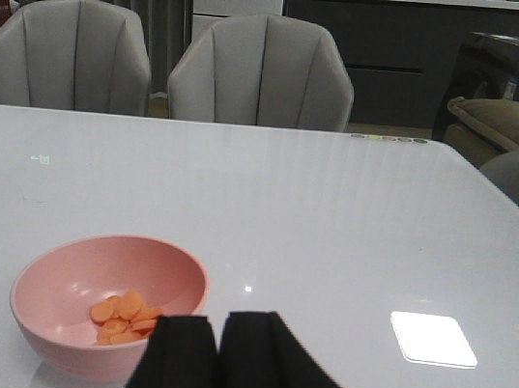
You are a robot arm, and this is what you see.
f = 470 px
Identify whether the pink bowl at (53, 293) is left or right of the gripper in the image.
Left for the pink bowl at (53, 293).
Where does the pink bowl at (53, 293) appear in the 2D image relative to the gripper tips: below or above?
In the 2D image, the pink bowl at (53, 293) is above the gripper tips.
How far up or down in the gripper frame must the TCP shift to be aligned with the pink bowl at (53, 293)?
Shift 0.108 m down.
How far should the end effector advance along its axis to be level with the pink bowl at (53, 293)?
Approximately 0.221 m.
